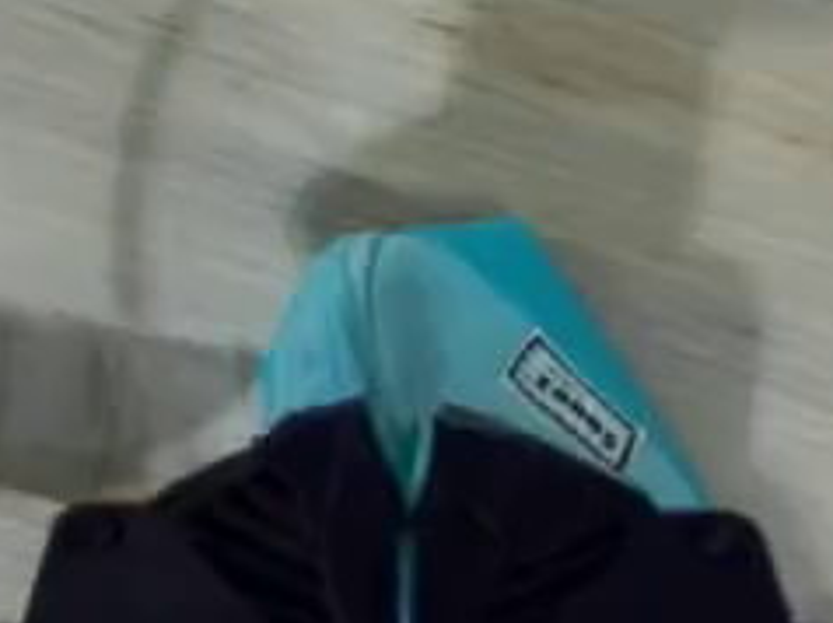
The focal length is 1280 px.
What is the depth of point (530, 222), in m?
0.311
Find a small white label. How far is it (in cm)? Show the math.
Pixel: (540, 376)
Endpoints: (519, 353), (627, 458)
Apparent size = sqrt((627 - 519)**2 + (458 - 353)**2) = 151 px
Physical size ~ 3.1 cm
Depth = focal length * physical size / apparent size = 1280 * 3.1 / 151 = 26.3 cm
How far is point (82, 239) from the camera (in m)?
0.318
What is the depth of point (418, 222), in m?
0.312
